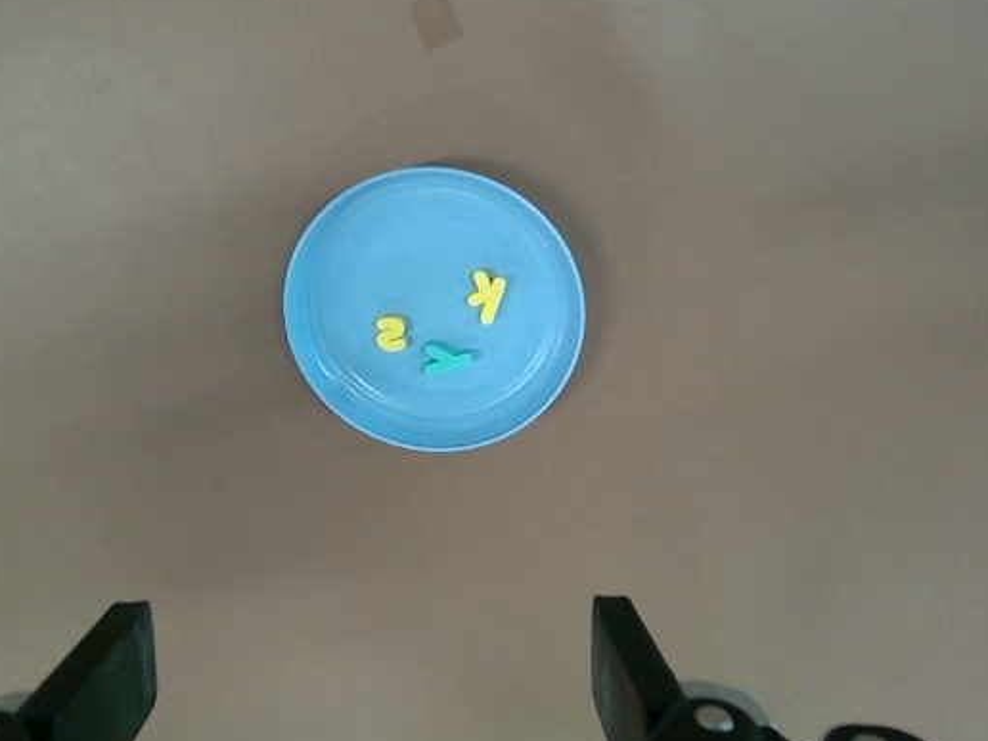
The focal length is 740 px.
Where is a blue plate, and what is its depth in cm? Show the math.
Location: (410, 360)
Edge pixels: (329, 204), (539, 414)
Size in pixels = sqrt((539 - 329)**2 + (414 - 204)**2) = 297 px
Real size ~ 19.6 cm
Distance from the camera = focal length * real size / size in pixels = 740 * 19.6 / 297 = 48.8 cm
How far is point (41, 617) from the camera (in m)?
0.65
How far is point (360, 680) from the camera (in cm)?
63.7
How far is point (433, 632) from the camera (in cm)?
60.9
